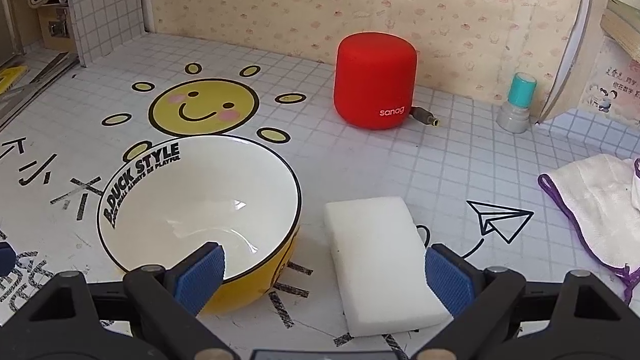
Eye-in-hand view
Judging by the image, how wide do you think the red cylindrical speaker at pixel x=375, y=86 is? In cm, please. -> About 7.5 centimeters
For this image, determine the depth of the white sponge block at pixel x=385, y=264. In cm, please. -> About 22.6 centimeters
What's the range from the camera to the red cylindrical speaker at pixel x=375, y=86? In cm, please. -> About 33.8 centimeters
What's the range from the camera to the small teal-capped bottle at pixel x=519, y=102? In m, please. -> About 0.373 meters
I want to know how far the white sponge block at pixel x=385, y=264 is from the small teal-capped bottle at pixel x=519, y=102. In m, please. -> About 0.261 meters
